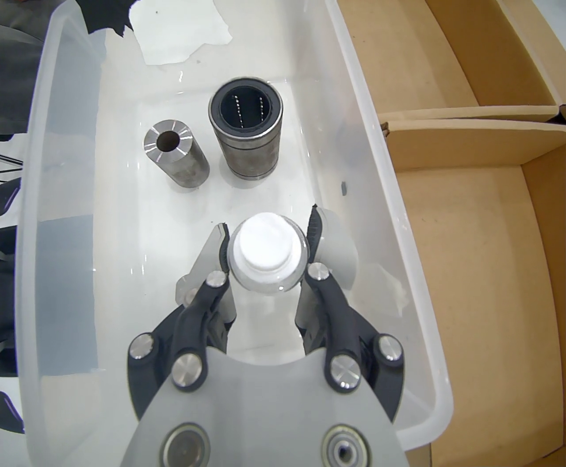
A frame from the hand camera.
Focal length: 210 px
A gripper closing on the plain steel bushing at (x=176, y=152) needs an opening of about 0.034 m.
